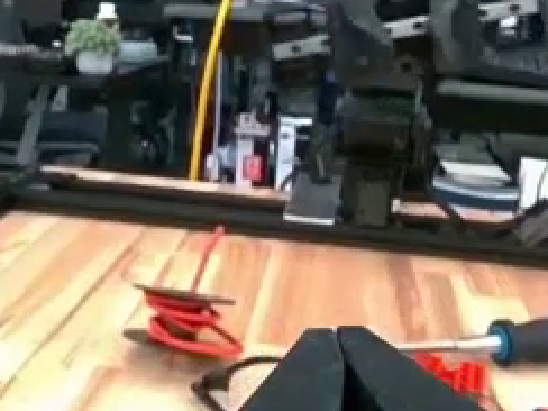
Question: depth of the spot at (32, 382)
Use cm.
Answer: roughly 43.5 centimetres

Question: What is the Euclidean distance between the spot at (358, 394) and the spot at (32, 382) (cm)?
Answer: roughly 39.6 centimetres

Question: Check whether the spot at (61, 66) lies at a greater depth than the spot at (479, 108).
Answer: yep

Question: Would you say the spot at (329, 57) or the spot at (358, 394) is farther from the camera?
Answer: the spot at (329, 57)

